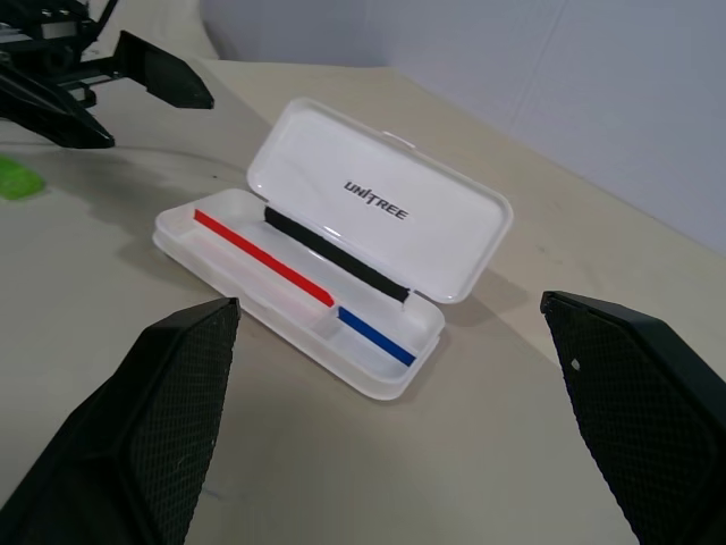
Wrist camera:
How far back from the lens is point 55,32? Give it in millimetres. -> The z-distance from the camera to point 55,32 is 232 millimetres.
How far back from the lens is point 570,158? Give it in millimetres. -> The z-distance from the camera to point 570,158 is 645 millimetres.
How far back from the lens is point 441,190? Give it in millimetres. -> The z-distance from the camera to point 441,190 is 309 millimetres.
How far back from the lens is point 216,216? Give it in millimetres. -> The z-distance from the camera to point 216,216 is 329 millimetres.
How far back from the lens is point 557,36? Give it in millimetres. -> The z-distance from the camera to point 557,36 is 607 millimetres.
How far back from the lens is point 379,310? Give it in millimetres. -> The z-distance from the camera to point 379,310 is 299 millimetres.
